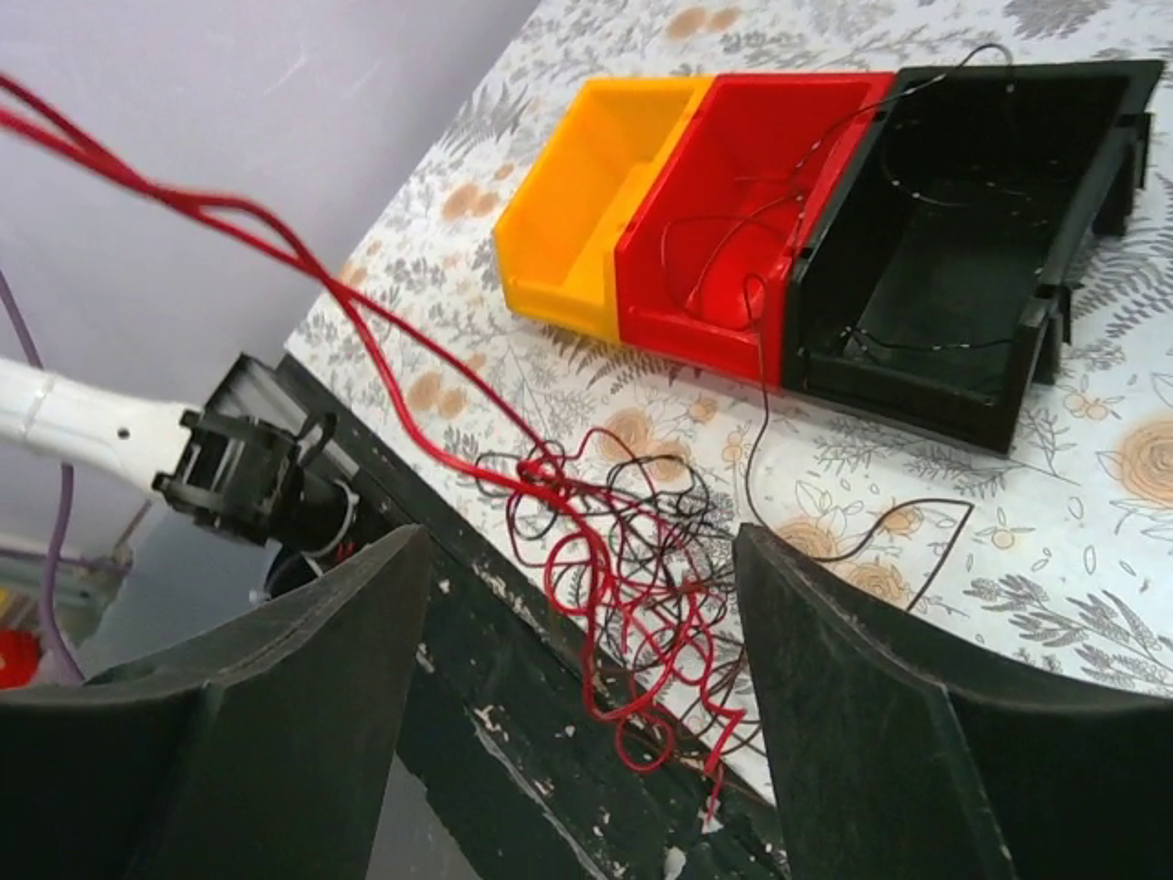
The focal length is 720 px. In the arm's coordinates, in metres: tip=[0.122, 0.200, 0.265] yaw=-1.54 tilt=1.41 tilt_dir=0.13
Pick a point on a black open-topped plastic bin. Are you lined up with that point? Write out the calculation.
Black open-topped plastic bin: at (930, 292)
Going straight down, the gripper lands at: (868, 716)
Error right in the picture ≈ 0.076 m
Error up in the picture ≈ 0.220 m
Picture right, in the arm's axes = (cos(yaw), sin(yaw)) = (cos(-1.54), sin(-1.54)) = (0.031, -1.000)
Picture up, in the arm's axes = (-sin(yaw), cos(yaw)) = (1.000, 0.031)
Move = error right × picture right + error up × picture up = 0.076 × (0.031, -1.000) + 0.220 × (1.000, 0.031) = (0.222, -0.069) m
Target = tip + move = (0.122, 0.200) + (0.222, -0.069) = (0.344, 0.131) m
Length of the move = √(0.222² + (-0.069)²) = 0.232 m
Lined up (within 0.02 m)? 0.232 ≥ 0.02, so no
